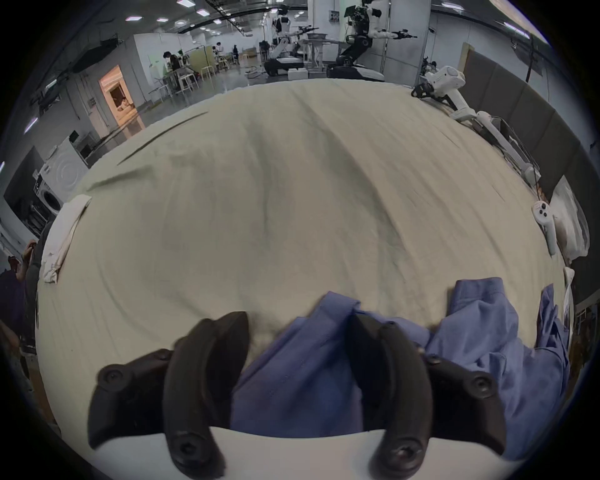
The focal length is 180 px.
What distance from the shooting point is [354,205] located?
5.25 inches

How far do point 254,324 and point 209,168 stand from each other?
0.162m

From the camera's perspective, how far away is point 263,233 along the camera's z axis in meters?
0.123

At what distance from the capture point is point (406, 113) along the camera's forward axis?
0.254 m

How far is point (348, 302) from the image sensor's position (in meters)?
0.096

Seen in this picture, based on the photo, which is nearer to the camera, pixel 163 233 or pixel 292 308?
pixel 292 308

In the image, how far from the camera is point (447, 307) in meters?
0.092

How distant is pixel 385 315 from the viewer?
0.308ft

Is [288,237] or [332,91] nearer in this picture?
[288,237]

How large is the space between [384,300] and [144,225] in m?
0.219

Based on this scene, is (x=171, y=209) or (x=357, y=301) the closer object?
(x=357, y=301)

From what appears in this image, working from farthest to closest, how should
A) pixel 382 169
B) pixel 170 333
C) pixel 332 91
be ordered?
pixel 332 91, pixel 382 169, pixel 170 333

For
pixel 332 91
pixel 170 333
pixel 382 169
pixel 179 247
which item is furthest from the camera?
pixel 332 91

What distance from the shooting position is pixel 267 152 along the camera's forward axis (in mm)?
171

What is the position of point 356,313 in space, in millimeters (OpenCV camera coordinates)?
(32, 43, 94)

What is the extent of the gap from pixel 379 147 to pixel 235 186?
0.547 feet

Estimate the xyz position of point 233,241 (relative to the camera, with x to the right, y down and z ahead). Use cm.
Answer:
(-4.8, 0.0, 12.1)

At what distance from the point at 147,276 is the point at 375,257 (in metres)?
0.177

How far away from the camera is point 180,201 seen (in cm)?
14.4

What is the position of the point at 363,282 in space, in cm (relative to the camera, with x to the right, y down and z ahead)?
(3.9, 2.6, 10.5)

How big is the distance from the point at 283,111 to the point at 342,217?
0.222 m

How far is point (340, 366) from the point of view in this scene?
88mm

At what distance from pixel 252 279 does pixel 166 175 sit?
18.4cm
